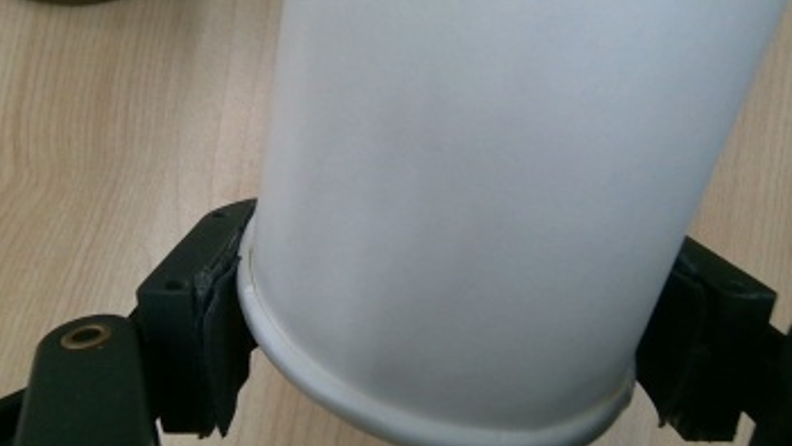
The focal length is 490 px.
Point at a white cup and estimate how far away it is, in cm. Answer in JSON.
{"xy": [510, 87], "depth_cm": 5.1}
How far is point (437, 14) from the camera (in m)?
0.051
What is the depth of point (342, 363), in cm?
7.0
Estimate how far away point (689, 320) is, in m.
0.077
